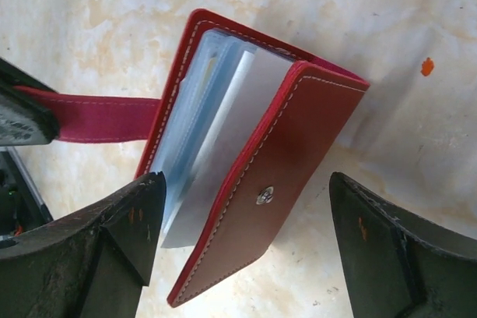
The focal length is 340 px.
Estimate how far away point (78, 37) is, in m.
0.34
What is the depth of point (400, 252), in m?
0.08
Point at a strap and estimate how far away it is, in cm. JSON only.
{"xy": [99, 118], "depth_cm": 12.9}
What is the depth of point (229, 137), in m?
0.13
